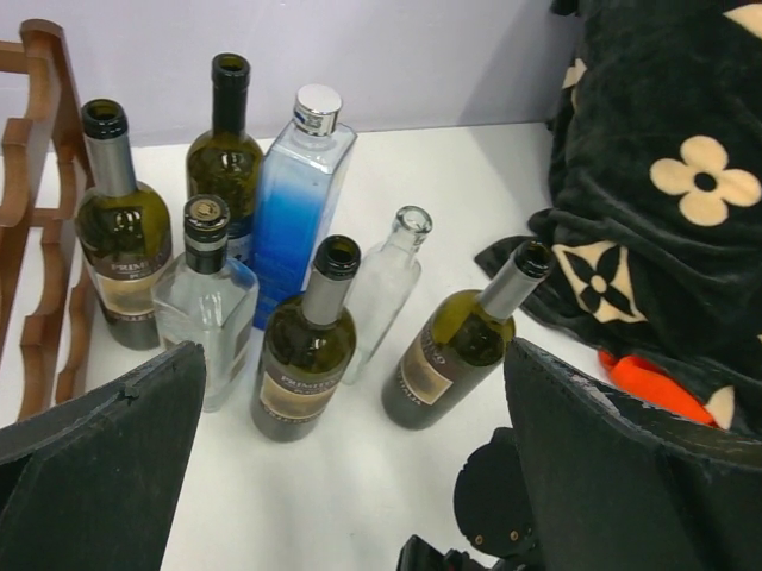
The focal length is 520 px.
<question>If the image were rotated 180 degrees, which side of the olive-green wine bottle seen at (122, 220) would the black cap seen at (338, 255) be on, left or right?</question>
<answer>left</answer>
<question>When the wrist drifts left in the image from above the blue bottle seen at (307, 159), is it going away from or toward the olive-green wine bottle seen at (122, 220)?</question>
<answer>toward</answer>
